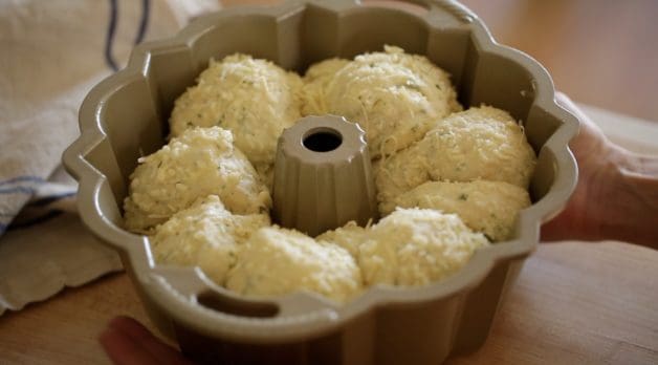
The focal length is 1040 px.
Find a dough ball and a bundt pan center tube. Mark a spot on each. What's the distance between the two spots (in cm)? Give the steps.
Dough ball: pixel (460, 154), depth ~ 53.9 cm
Bundt pan center tube: pixel (323, 176), depth ~ 52.4 cm
Gap across the image ~ 7.2 cm
Depth gap = 53.9 - 52.4 = 1.5 cm
Total distance = sqrt(gap across the image**2 + depth gap**2) = sqrt(7.2**2 + 1.5**2) = 7.4 cm
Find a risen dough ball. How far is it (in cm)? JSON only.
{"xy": [412, 248], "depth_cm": 48.8}
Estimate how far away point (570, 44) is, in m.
0.774
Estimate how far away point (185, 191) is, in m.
0.535
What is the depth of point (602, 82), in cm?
74.3
